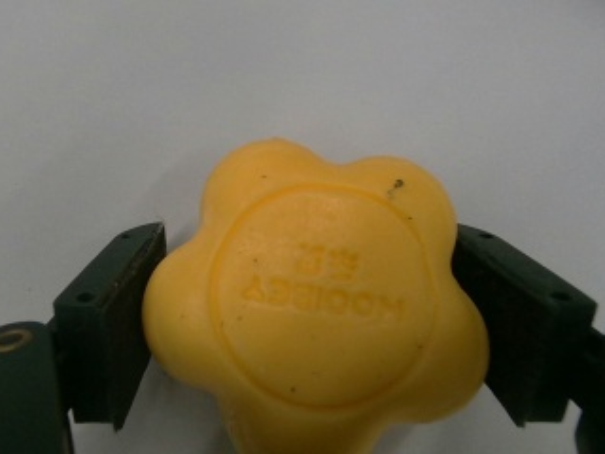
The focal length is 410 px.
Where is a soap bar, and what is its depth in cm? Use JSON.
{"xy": [311, 316], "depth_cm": 6.1}
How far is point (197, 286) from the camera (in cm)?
6.4
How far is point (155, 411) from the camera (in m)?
0.097
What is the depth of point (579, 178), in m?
0.112
